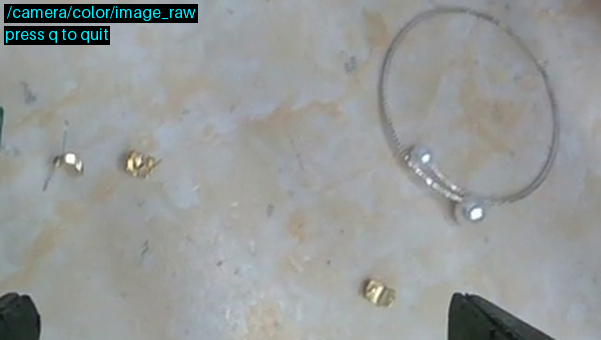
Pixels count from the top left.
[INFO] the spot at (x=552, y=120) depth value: 16.1 in
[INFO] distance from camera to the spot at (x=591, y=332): 15.2 in
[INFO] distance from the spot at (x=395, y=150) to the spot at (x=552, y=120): 4.1 in
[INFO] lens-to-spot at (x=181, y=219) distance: 12.1 in
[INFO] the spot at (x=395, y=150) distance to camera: 14.2 in
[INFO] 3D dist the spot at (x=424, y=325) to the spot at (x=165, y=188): 5.5 in
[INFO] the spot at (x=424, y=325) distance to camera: 13.6 in
